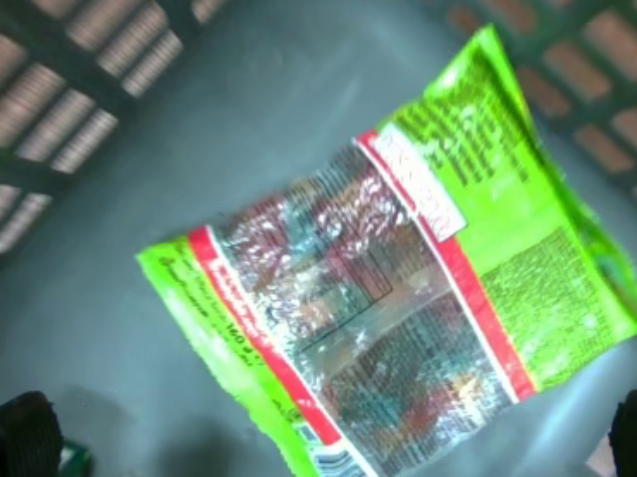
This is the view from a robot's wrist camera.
the bag at (x=408, y=293) sideways correction	right: 29 mm
